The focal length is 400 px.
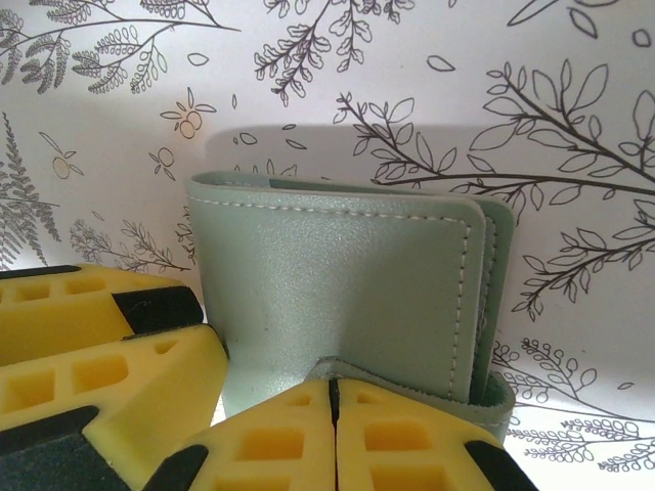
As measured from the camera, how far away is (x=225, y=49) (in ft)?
0.319

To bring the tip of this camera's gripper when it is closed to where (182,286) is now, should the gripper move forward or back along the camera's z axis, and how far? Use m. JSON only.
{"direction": "forward", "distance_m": 0.027}

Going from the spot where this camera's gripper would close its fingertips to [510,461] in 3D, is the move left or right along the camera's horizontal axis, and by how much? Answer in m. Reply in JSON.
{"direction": "right", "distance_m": 0.025}

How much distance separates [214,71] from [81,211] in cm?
8.2

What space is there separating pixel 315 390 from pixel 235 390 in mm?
40

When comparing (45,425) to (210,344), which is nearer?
(45,425)

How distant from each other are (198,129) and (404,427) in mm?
90

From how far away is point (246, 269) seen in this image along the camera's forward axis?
0.093 metres

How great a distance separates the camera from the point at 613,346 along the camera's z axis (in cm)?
8.3

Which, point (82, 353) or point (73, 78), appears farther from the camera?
point (73, 78)

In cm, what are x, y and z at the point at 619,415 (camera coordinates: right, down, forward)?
(6.4, 3.8, 8.7)

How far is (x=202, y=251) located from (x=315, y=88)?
4.8cm

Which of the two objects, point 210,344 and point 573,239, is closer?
point 573,239

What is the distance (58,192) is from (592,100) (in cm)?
16.6

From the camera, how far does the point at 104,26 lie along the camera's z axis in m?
0.110

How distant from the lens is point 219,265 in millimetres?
97

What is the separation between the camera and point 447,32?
7.6 cm

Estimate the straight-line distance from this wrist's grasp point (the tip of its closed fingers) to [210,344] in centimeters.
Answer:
3.4

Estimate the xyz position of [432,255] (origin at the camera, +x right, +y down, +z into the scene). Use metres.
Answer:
(0.019, 0.002, 0.077)

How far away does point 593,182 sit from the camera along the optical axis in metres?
0.074

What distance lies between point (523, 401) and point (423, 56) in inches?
3.24

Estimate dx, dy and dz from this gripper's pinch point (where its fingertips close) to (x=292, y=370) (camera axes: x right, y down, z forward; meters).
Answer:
(-0.011, -0.004, 0.006)

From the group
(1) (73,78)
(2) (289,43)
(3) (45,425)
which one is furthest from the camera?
(1) (73,78)

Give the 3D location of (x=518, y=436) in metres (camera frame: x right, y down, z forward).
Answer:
(0.047, 0.048, 0.100)

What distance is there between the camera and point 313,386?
8.4 centimetres

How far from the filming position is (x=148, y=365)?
8.5 centimetres

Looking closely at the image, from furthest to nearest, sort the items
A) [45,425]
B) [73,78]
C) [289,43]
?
1. [73,78]
2. [289,43]
3. [45,425]
